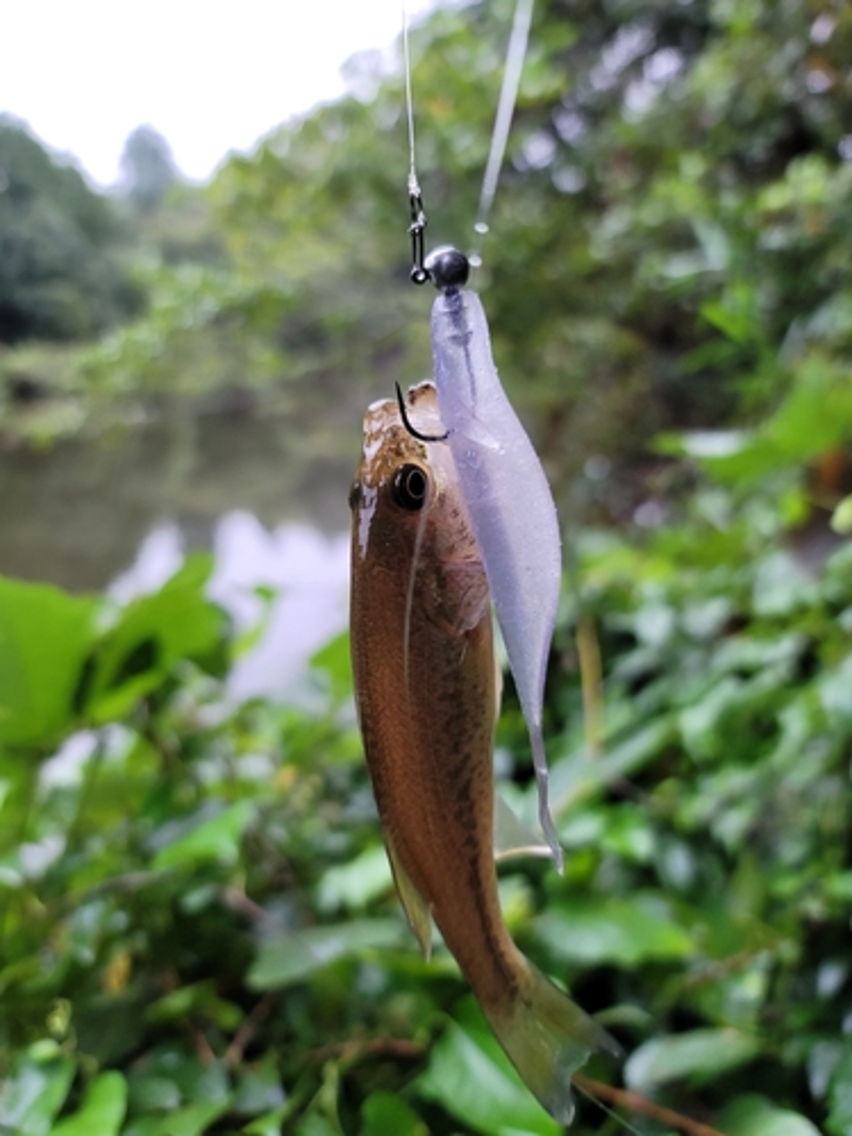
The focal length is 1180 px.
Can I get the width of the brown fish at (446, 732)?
About 0.5 inches.
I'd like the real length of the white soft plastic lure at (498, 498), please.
About 2.3 inches.
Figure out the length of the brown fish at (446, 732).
About 3.0 inches.
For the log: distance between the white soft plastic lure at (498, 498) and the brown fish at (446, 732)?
About 1.0 inches.
